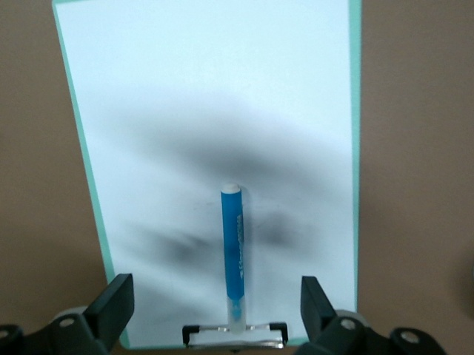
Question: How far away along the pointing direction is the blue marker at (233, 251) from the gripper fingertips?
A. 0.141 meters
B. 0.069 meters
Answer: B. 0.069 meters

